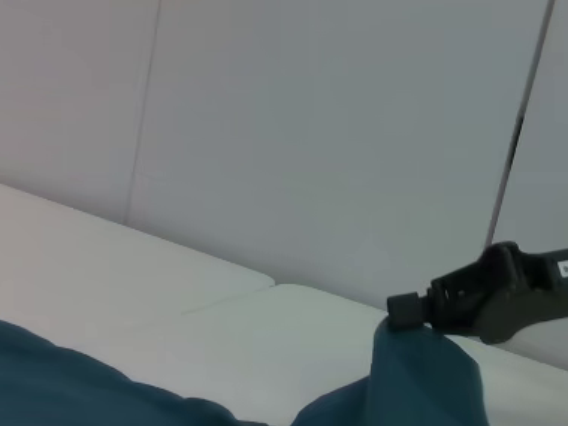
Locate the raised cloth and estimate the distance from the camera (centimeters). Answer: <416, 395>, 54 cm
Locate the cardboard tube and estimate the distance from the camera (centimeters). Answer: I don't see a cardboard tube.
